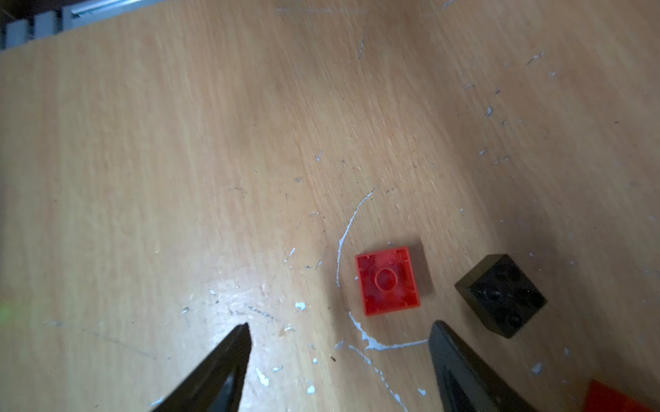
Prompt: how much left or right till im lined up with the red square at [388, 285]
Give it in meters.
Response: That's 0.031 meters right.

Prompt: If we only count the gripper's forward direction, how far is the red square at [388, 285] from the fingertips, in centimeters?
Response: It's 3.8 centimeters.

